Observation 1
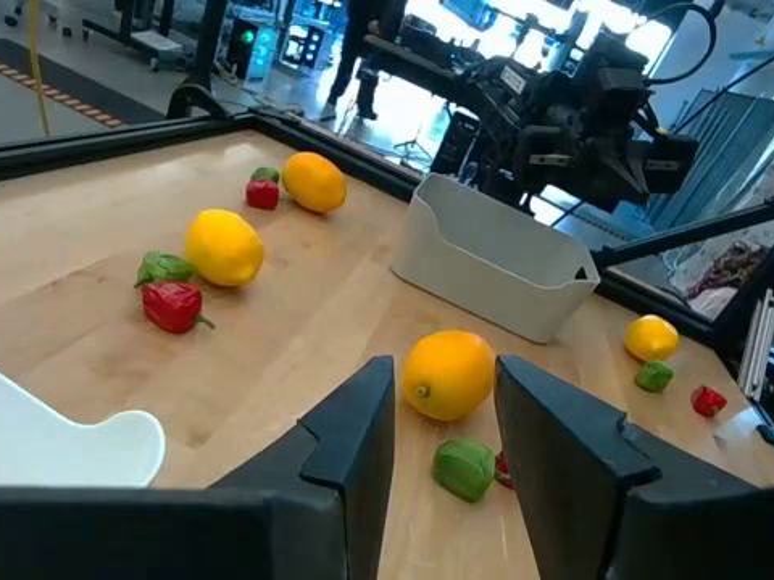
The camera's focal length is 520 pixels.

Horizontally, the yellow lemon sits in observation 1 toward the right.
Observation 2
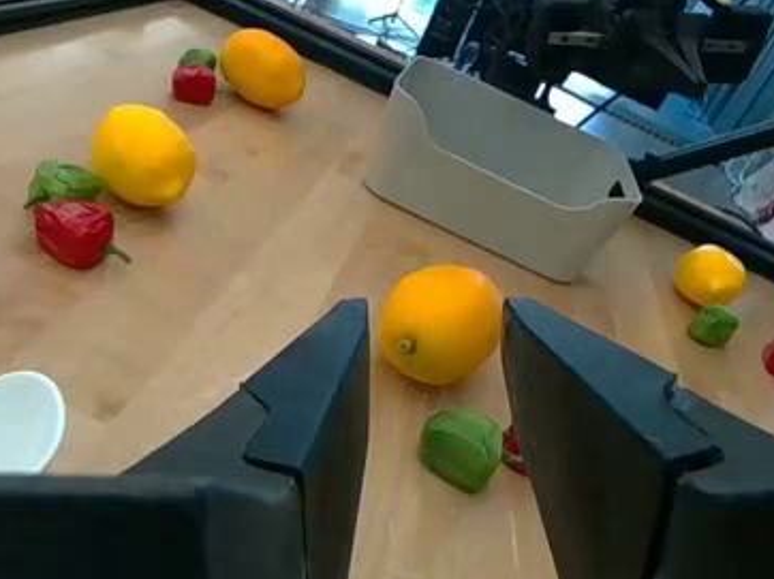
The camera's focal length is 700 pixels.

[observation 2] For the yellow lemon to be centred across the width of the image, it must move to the left.
